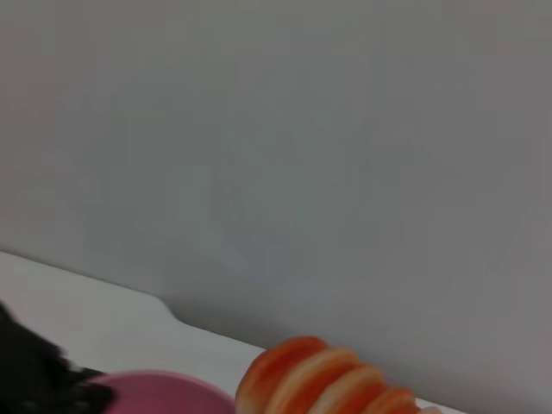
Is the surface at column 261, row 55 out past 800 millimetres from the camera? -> no
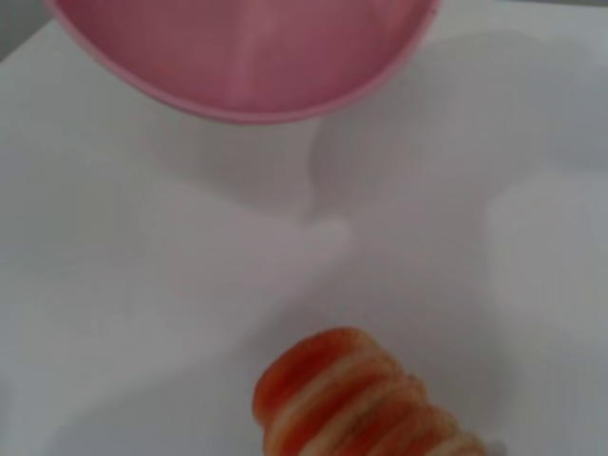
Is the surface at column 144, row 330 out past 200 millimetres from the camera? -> yes
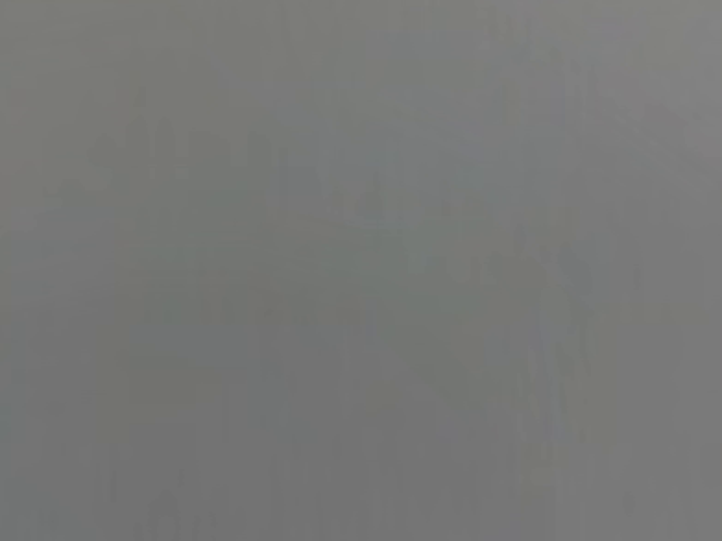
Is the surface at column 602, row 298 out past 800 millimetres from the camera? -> no
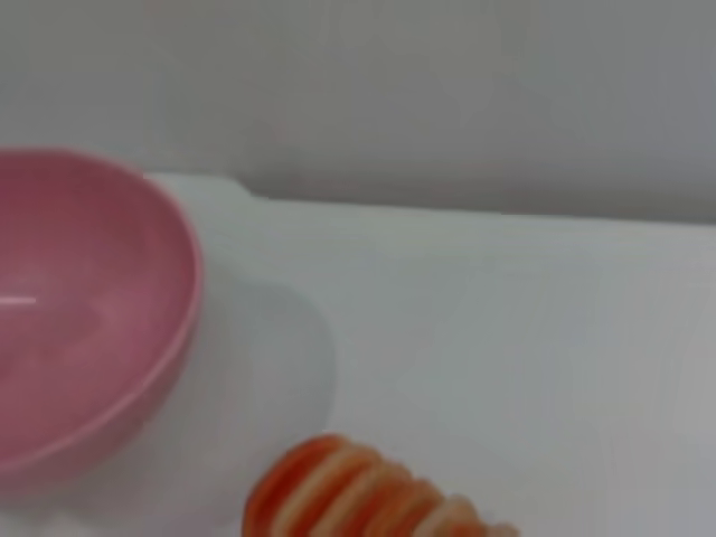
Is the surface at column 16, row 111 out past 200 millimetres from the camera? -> yes
